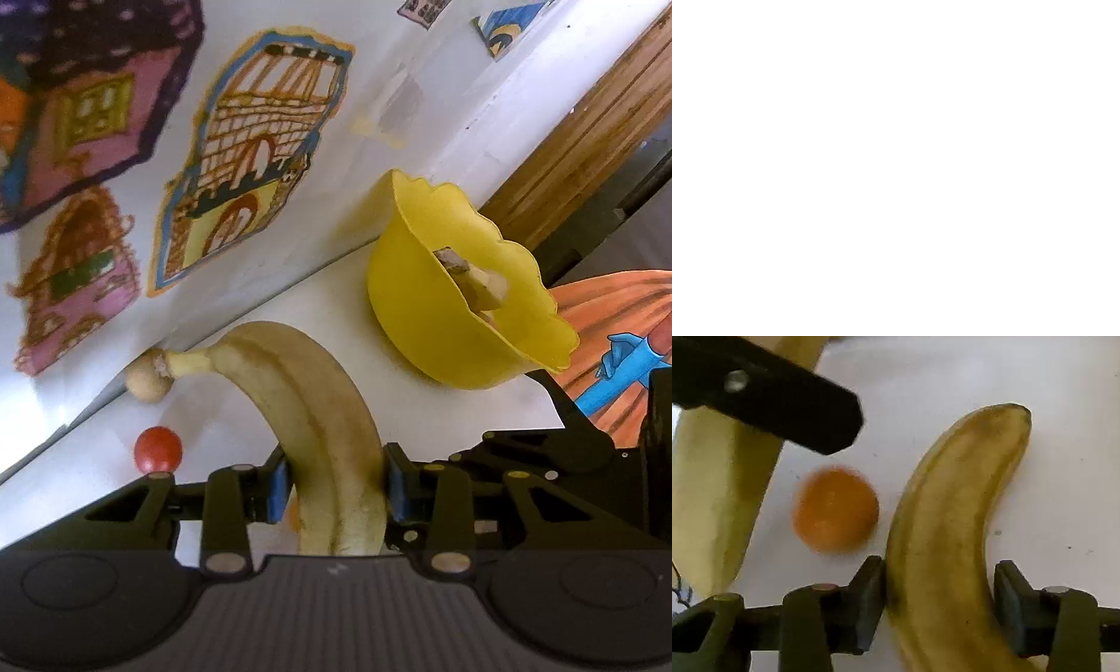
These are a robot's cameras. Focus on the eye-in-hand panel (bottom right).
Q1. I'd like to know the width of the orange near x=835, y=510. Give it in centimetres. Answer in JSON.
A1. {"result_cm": 3}

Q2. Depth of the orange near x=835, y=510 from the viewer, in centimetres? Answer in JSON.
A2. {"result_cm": 16}

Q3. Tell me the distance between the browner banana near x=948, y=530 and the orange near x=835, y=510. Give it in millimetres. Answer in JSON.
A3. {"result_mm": 50}

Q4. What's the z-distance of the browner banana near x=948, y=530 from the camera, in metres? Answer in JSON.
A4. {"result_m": 0.13}

